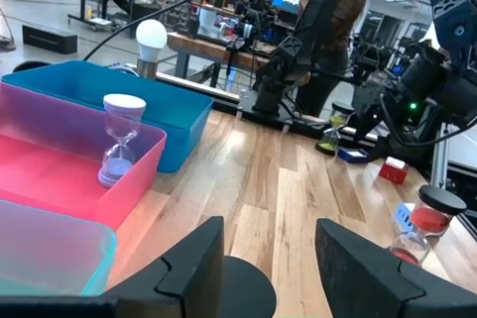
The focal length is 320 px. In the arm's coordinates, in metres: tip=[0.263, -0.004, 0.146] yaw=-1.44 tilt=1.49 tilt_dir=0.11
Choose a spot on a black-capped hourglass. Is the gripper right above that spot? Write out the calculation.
Black-capped hourglass: at (243, 301)
Spot straight below the gripper: below the image
Error right in the image ≈ 0.005 m
Error up in the image ≈ 0.024 m
Image right, in the arm's axes = (cos(yaw), sin(yaw)) = (cos(-1.44), sin(-1.44)) = (0.130, -0.991)
Image up, in the arm's axes = (-sin(yaw), cos(yaw)) = (0.991, 0.130)
Move = error right · image right + error up · image up = 0.005 · (0.130, -0.991) + 0.024 · (0.991, 0.130) = (0.024, -0.002) m
New position = tip + move = (0.263, -0.004) + (0.024, -0.002) = (0.287, -0.006) m
Distance to move = √(0.024² + (-0.002)²) = 0.024 m
Lined up (within 0.02 m)? 0.024 ≥ 0.02, so no
